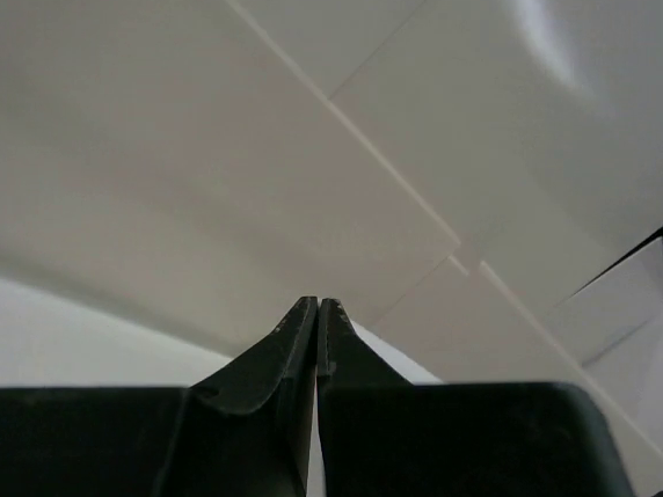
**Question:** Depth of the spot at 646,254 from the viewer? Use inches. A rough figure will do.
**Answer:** roughly 57 in

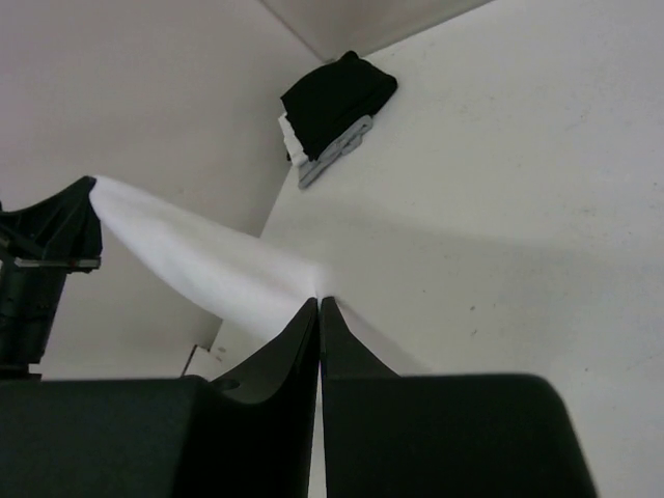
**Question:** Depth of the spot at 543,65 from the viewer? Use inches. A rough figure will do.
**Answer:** roughly 20 in

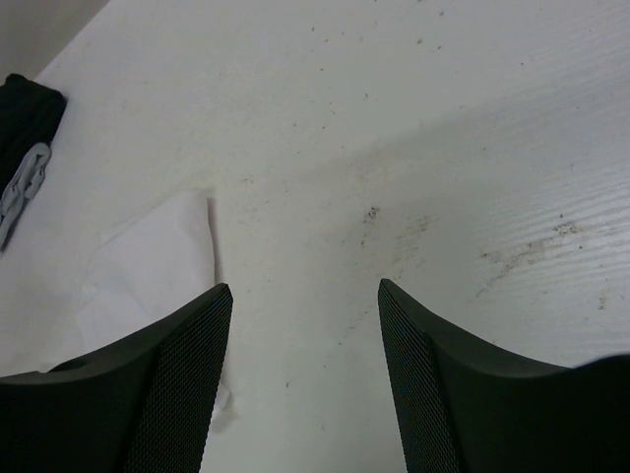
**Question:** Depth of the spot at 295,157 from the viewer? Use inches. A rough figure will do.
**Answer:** roughly 11 in

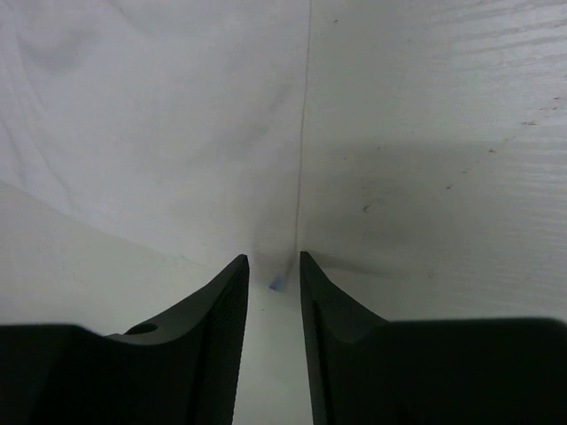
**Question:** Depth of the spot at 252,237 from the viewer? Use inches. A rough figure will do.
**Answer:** roughly 6 in

